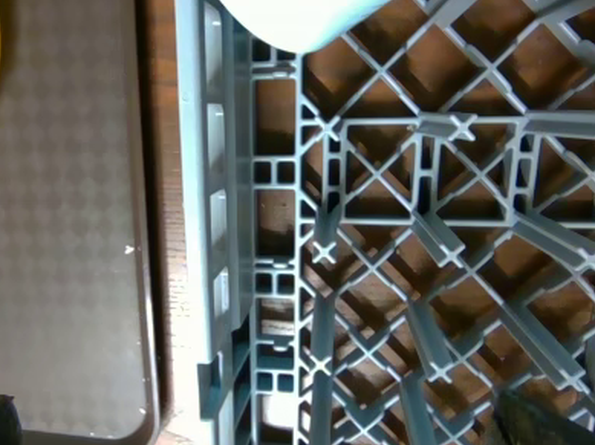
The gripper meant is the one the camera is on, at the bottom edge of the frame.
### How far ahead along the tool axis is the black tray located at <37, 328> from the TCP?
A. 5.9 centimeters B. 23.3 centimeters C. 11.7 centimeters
B

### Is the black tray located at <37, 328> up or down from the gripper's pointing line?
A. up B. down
B

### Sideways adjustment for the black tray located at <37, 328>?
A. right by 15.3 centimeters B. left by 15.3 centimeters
B

